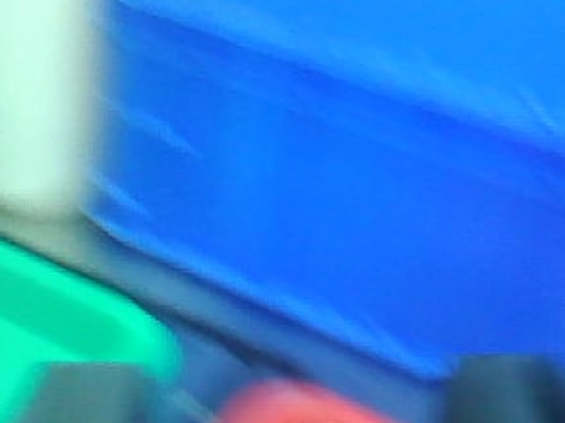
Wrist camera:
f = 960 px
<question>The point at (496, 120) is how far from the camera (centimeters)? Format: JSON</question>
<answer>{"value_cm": 47.3}</answer>
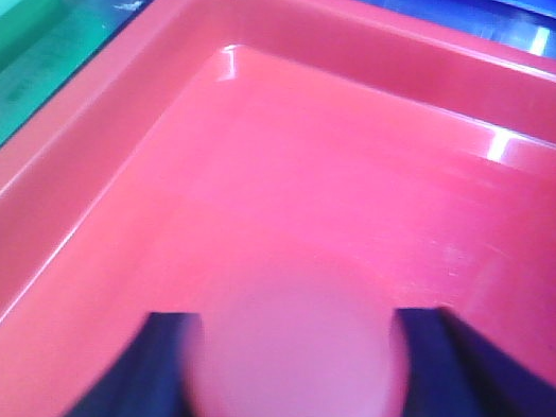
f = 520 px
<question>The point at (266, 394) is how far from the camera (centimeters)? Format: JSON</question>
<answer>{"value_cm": 8.5}</answer>
